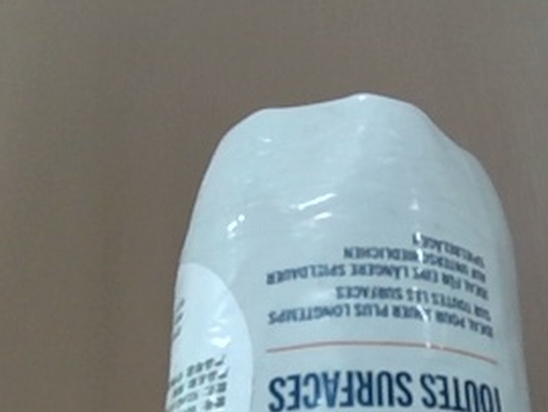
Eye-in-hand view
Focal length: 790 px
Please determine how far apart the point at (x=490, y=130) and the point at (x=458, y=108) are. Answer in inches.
0.5

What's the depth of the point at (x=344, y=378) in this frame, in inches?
4.8

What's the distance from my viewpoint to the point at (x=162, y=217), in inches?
10.4

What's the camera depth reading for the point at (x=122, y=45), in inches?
11.6

